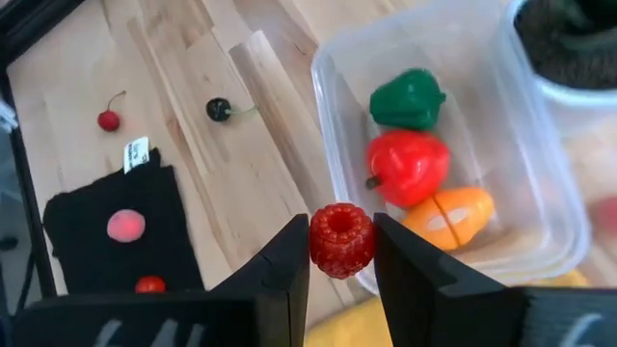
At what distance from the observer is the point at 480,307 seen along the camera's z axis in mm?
46

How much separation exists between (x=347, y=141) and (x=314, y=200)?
78mm

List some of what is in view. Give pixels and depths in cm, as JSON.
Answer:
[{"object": "green pepper", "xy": [407, 98], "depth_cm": 23.2}, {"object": "orange slice", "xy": [446, 216], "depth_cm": 21.7}, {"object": "red raspberry", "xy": [339, 239], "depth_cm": 9.7}, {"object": "red tomato-like fruit", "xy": [408, 166], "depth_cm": 21.4}]

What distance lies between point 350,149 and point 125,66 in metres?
0.327

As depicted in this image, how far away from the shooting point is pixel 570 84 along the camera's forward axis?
17.9 centimetres

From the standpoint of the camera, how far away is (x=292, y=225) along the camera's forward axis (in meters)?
0.096

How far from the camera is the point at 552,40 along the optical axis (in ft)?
0.609

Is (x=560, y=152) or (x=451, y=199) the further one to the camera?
(x=451, y=199)

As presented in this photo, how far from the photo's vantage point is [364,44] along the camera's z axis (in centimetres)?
21.8

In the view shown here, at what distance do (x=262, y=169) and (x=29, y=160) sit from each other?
13.49 inches

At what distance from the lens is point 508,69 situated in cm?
18.6

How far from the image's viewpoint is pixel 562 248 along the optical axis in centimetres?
15.9

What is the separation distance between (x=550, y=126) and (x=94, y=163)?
1.456 feet

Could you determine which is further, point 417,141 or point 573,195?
point 417,141

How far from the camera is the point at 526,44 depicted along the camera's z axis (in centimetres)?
19.0

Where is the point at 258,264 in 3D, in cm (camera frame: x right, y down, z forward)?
(-1.2, 2.0, 6.9)

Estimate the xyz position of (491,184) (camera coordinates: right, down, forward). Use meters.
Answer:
(0.138, 0.008, 0.244)

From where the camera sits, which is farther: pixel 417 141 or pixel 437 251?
pixel 417 141
